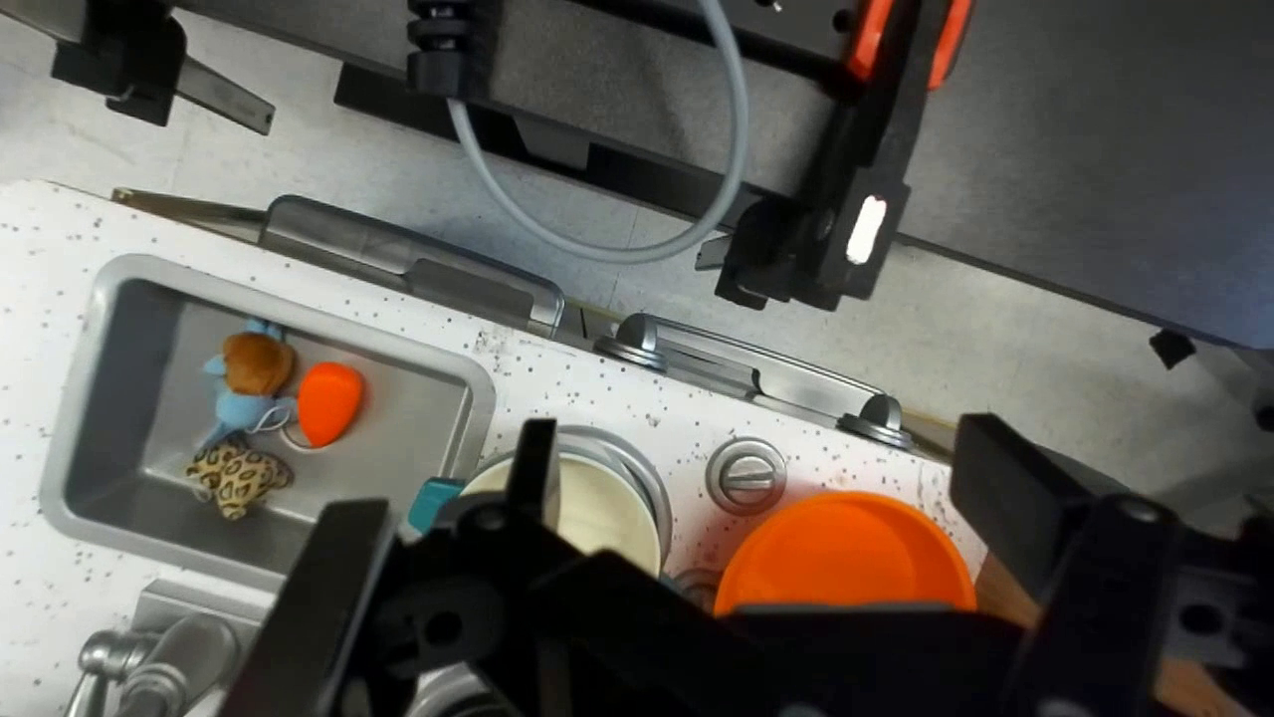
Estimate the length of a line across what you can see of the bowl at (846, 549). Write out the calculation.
Physical size ≈ 13.1 cm
Edges: (735, 553), (958, 549)
Apparent size = √((958 - 735)² + (553 - 549)²) = 223 px
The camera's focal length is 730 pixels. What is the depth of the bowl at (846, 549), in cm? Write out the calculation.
Distance = focal length · physical size / apparent size = 730 · 13.1 / 223 = 42.9 cm
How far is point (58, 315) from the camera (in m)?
0.438
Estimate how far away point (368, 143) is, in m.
0.978
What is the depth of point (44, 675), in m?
0.468
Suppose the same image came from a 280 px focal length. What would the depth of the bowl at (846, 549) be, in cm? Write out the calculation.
Distance = focal length · physical size / apparent size = 280 · 13.1 / 223 = 16.4 cm
